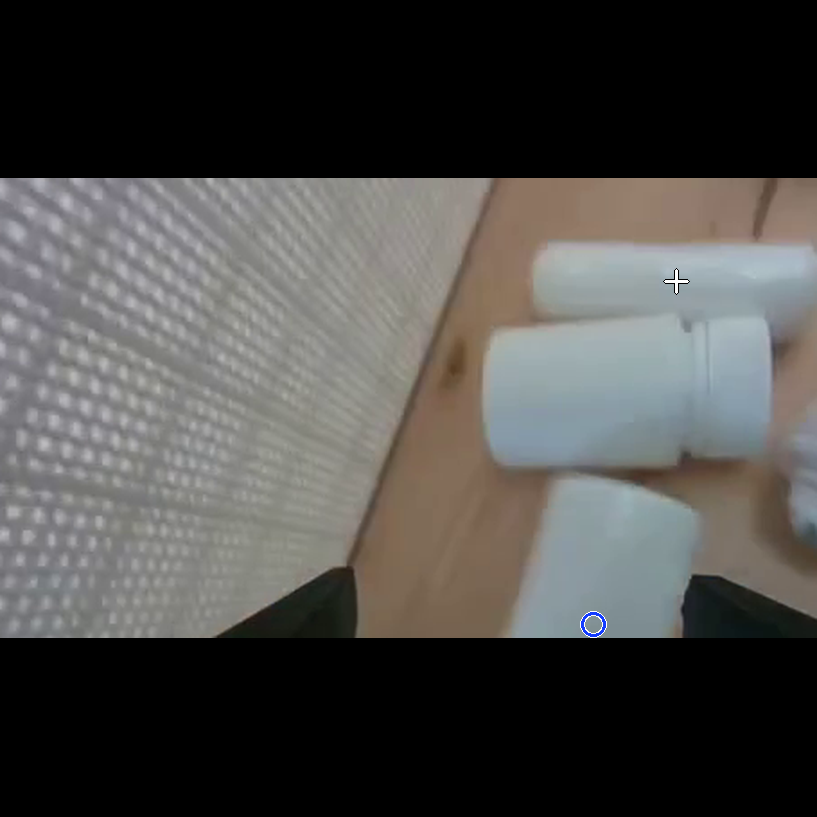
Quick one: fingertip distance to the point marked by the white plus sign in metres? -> About 0.102 m
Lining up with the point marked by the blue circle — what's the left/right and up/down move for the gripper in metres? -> 0.020 m to the right, 0.021 m down
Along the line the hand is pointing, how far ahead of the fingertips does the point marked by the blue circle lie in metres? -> About 0.022 m
